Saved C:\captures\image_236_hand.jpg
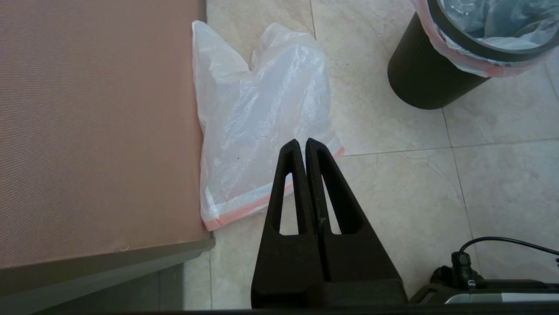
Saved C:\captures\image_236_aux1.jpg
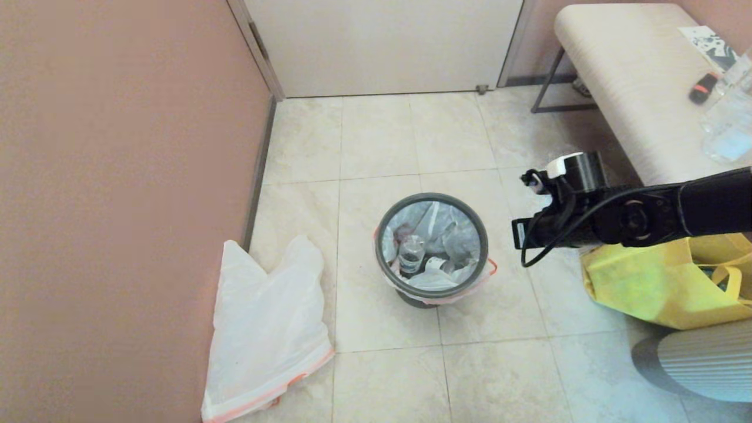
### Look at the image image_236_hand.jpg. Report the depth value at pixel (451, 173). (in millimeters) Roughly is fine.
Looks like 695 mm.

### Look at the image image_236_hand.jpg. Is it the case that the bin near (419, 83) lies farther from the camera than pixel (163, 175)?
Yes.

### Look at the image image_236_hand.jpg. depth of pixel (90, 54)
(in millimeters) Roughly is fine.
Approximately 277 mm.

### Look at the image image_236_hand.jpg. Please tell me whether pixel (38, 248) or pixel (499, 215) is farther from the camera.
Pixel (499, 215), I'd say.

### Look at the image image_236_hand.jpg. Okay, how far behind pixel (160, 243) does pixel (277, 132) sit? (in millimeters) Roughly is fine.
194 mm more distance.

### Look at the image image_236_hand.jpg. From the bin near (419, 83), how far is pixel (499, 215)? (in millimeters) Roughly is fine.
roughly 366 mm

